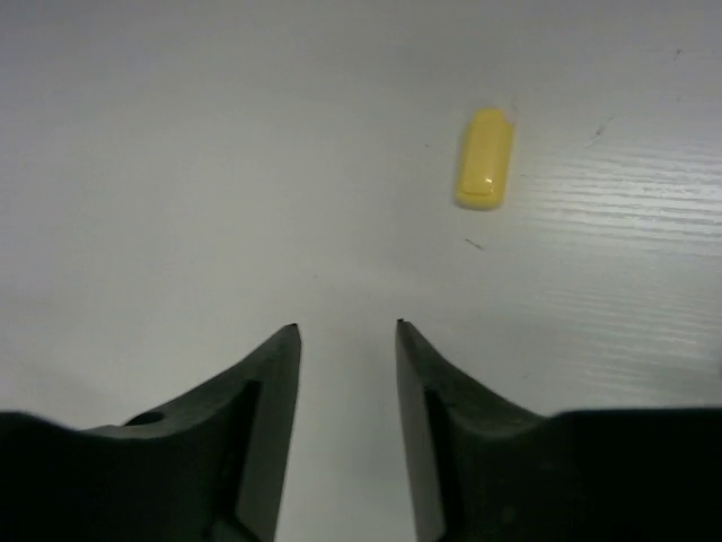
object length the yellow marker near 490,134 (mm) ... 46
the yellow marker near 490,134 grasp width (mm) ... 22
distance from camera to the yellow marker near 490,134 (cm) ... 21
